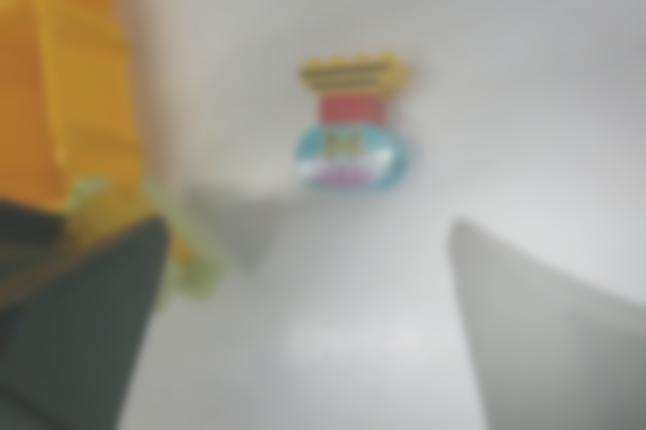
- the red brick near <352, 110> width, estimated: 1.9 centimetres
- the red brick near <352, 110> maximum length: 3.9 centimetres
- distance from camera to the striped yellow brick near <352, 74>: 29.2 centimetres
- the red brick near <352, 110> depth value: 29.1 centimetres
